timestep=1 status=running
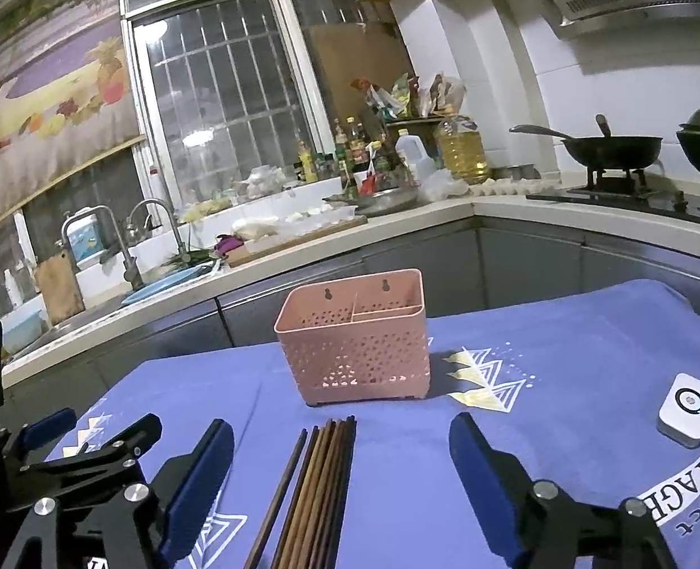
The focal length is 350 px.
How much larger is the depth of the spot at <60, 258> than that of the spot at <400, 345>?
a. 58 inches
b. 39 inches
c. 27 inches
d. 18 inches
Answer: c. 27 inches
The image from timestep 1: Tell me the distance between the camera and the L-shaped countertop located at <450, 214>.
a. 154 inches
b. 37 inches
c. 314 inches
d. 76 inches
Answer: b. 37 inches
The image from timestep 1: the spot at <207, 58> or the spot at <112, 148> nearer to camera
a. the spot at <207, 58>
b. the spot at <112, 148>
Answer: b. the spot at <112, 148>
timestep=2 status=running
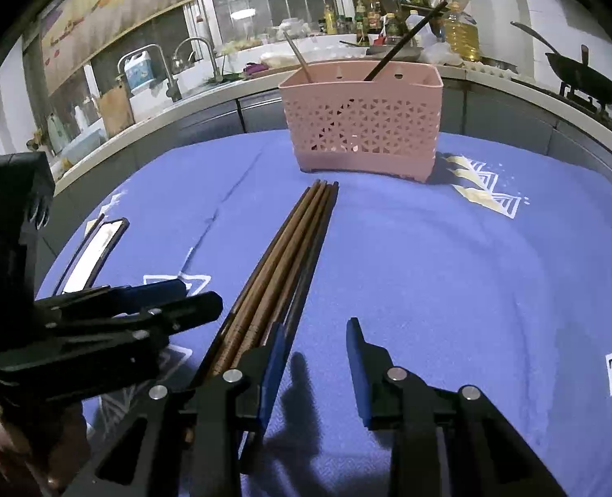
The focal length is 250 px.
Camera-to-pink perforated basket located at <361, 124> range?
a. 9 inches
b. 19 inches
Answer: a. 9 inches
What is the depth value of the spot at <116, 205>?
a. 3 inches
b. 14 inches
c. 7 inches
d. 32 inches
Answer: b. 14 inches
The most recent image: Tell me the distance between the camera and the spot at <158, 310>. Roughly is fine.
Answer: 4 inches
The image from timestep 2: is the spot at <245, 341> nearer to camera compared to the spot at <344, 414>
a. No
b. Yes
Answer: a. No
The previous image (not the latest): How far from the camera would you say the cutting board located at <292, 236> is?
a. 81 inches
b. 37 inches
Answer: b. 37 inches
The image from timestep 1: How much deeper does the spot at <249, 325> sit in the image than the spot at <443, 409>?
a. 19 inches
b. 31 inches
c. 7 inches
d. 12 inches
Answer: a. 19 inches
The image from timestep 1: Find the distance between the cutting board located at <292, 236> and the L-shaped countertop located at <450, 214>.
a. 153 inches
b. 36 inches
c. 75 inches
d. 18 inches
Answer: d. 18 inches
